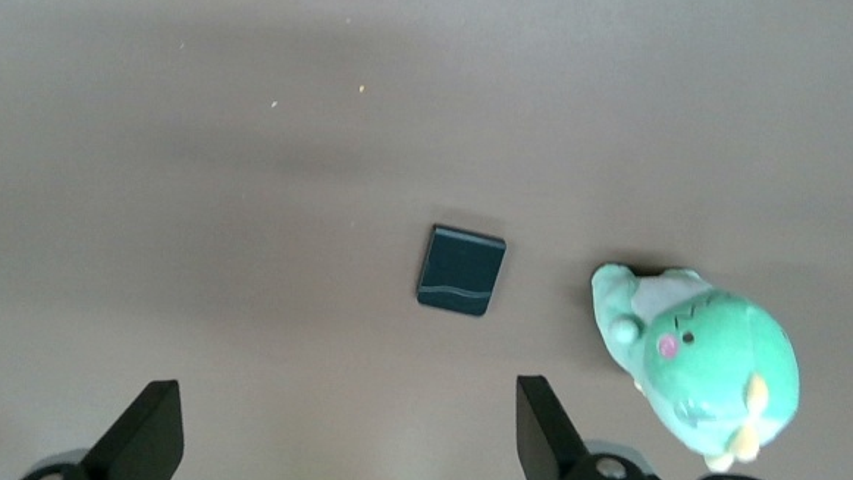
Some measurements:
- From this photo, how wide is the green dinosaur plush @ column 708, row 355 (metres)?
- Close to 0.106 metres.
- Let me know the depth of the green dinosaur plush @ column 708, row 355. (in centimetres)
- Roughly 39.9 centimetres.
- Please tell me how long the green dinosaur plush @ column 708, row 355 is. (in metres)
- Best guess, 0.187 metres.
